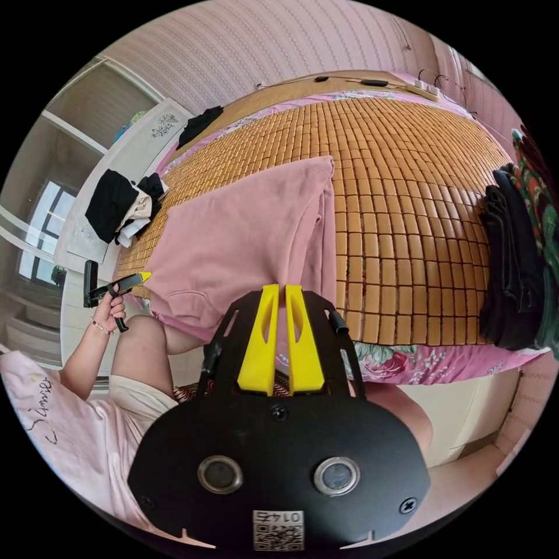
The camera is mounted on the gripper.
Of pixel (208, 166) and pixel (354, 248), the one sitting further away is pixel (208, 166).
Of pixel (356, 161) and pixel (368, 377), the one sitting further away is pixel (356, 161).
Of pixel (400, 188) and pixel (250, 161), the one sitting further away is pixel (250, 161).
